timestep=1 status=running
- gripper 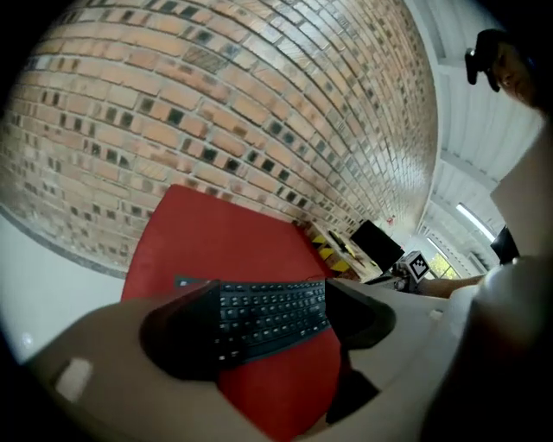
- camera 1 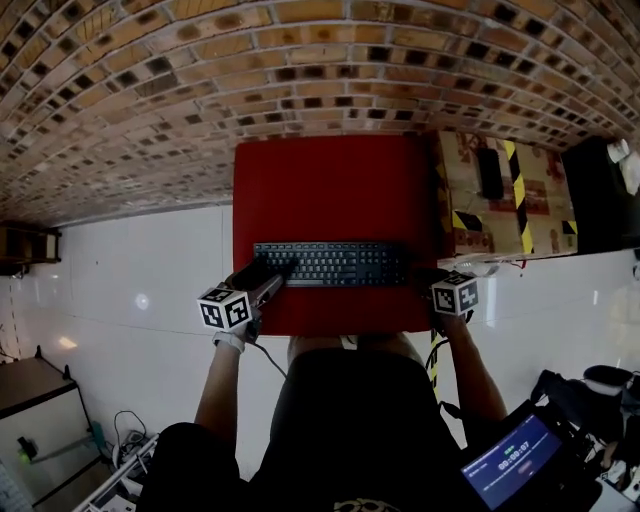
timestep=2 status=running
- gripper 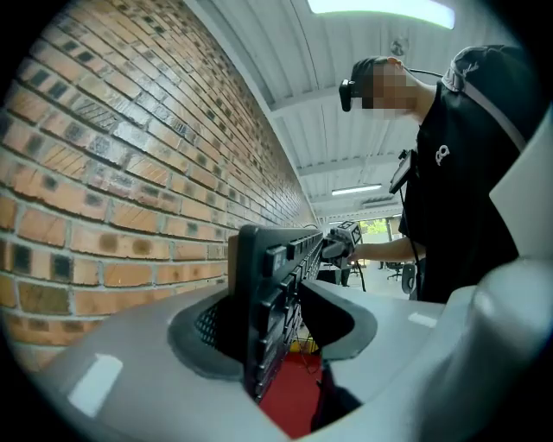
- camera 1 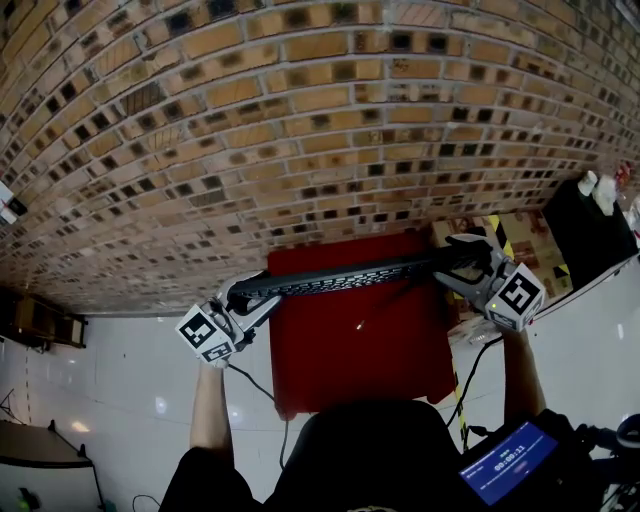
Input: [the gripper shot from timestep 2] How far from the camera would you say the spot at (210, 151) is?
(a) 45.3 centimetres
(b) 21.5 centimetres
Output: (a) 45.3 centimetres
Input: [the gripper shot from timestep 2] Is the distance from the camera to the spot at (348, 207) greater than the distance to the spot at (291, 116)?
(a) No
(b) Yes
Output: (b) Yes
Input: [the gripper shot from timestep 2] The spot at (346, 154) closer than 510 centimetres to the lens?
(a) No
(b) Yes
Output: (b) Yes
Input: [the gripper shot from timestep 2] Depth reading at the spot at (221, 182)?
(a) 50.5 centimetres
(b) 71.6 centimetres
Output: (a) 50.5 centimetres
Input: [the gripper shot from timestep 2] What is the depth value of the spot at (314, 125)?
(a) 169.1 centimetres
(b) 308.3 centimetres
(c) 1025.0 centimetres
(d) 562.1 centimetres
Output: (a) 169.1 centimetres
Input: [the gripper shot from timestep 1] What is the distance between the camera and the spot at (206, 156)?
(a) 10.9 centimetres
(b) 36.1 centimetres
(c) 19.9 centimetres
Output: (b) 36.1 centimetres
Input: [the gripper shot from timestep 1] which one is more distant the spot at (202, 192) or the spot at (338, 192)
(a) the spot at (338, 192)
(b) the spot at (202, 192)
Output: (a) the spot at (338, 192)
